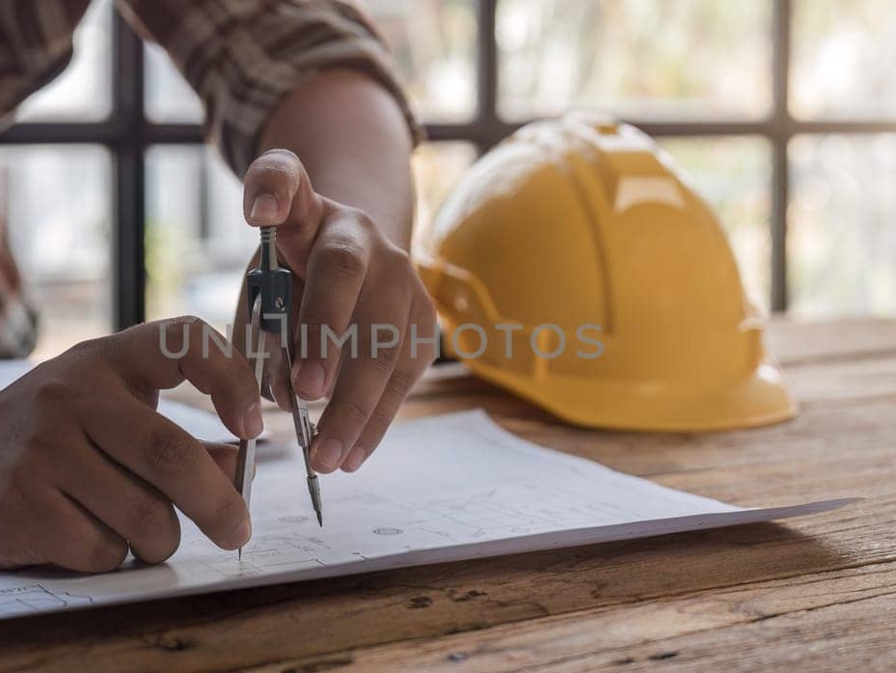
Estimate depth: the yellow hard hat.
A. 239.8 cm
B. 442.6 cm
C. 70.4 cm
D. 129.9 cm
D
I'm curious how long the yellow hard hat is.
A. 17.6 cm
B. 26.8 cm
B
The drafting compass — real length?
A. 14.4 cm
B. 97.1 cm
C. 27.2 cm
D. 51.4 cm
A
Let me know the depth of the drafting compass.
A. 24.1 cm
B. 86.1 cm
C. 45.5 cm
B
